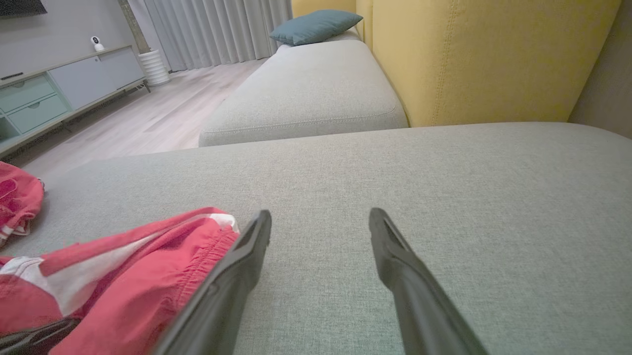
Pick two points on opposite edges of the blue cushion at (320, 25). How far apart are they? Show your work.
True size ≈ 52.2 cm
Edges: (276, 40), (356, 14)
Size in the image = √((356 − 276)² + (40 − 14)²) = 84 px
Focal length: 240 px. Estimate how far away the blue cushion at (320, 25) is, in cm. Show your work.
Distance = focal length × true size / size in the image = 240 × 52.2 / 84 = 149.1 cm
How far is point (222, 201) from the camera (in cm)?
29.9
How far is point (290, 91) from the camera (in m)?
0.69
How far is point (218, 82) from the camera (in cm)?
260.3
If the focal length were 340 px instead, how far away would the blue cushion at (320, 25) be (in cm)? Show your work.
Distance = focal length × true size / size in the image = 340 × 52.2 / 84 = 211.3 cm
